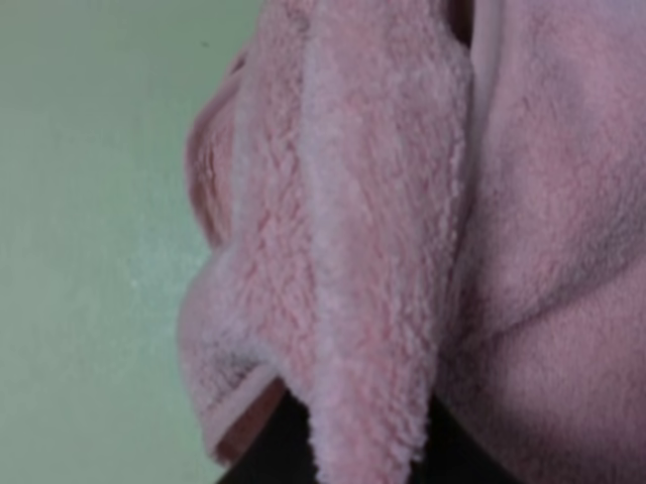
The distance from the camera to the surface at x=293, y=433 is 3.5 inches.
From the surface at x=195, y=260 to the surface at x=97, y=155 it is 2.0 inches.
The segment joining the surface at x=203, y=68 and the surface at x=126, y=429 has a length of 5.0 inches.
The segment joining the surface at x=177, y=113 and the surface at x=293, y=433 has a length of 6.0 inches.
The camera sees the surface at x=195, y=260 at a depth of 8.3 inches.
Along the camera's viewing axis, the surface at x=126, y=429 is 8.3 inches out.
